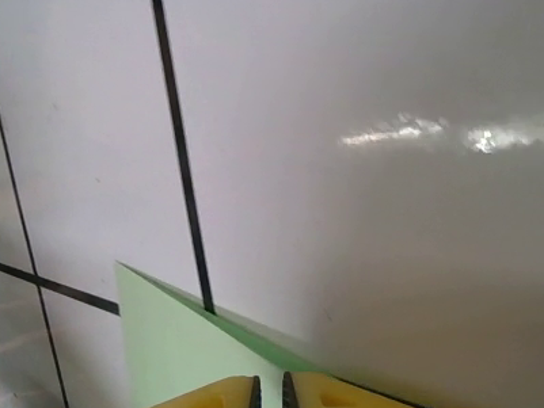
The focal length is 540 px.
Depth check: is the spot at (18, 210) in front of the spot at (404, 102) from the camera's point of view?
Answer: No
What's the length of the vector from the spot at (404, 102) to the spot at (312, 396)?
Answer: 4.4 cm or so.
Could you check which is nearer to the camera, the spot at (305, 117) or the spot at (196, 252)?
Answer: The spot at (305, 117), by the look of it.
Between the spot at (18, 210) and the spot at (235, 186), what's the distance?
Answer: Around 11.7 cm.
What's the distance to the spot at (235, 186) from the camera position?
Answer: Its depth is about 10.1 cm.
